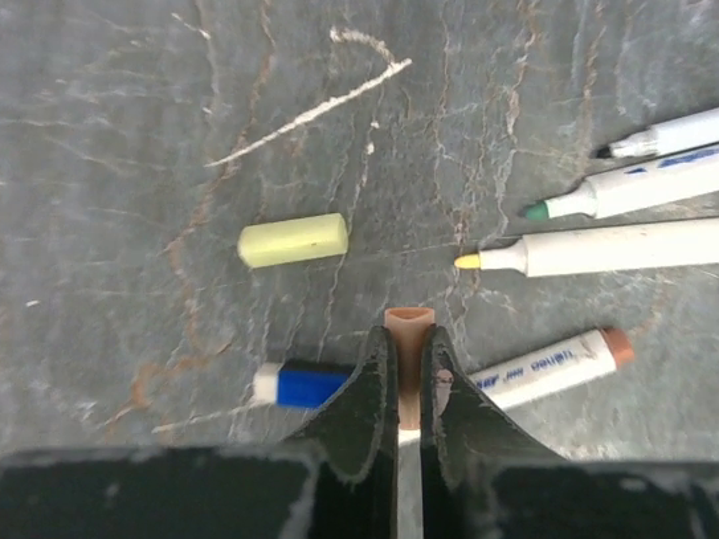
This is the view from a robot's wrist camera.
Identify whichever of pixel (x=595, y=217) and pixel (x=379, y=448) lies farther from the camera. pixel (x=595, y=217)
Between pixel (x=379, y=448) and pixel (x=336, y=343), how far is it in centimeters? about 10.8 centimeters
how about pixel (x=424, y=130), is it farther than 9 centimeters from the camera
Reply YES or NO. YES
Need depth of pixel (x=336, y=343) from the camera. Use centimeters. about 18.3 centimeters
